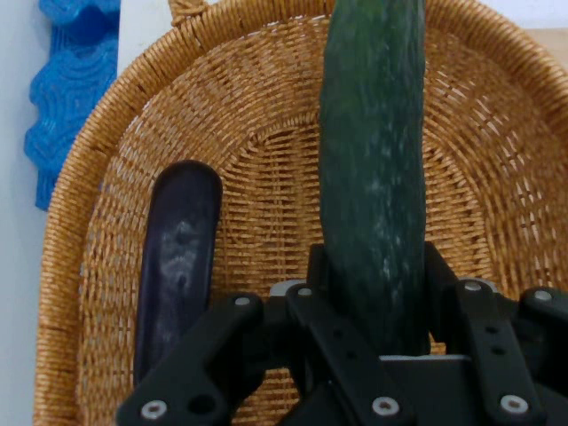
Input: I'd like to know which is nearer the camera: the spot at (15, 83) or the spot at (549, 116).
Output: The spot at (549, 116)
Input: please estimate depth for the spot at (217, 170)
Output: Approximately 32.3 centimetres
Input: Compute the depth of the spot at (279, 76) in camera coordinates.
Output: Approximately 31.7 centimetres
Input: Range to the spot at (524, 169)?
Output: Approximately 26.7 centimetres
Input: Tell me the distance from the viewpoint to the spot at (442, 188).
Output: Approximately 29.3 centimetres
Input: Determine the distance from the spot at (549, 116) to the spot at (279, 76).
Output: Approximately 14.7 centimetres
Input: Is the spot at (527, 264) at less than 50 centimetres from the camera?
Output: Yes
